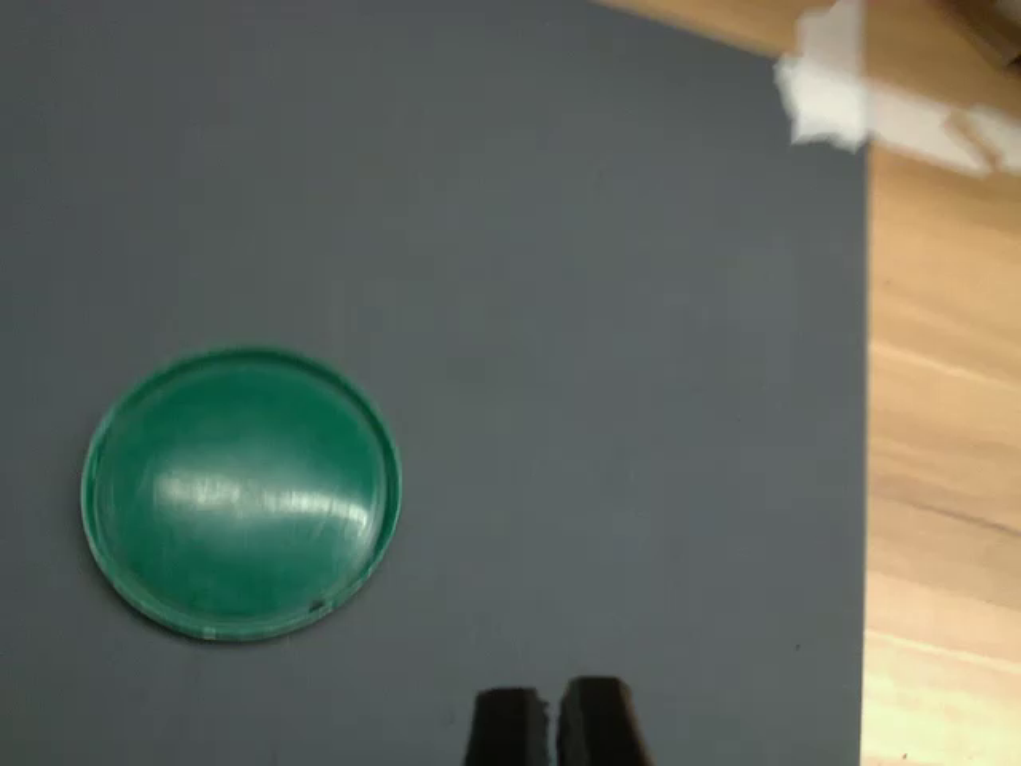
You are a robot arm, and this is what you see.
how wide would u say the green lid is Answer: about 3.4 inches
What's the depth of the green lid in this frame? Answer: about 11.1 inches
